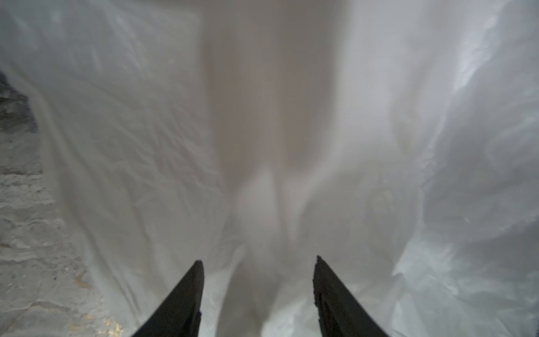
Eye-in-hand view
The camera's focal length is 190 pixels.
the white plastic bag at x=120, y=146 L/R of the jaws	left
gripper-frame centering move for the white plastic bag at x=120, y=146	0.115 metres left / 0.028 metres up
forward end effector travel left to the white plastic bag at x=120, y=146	0.087 metres
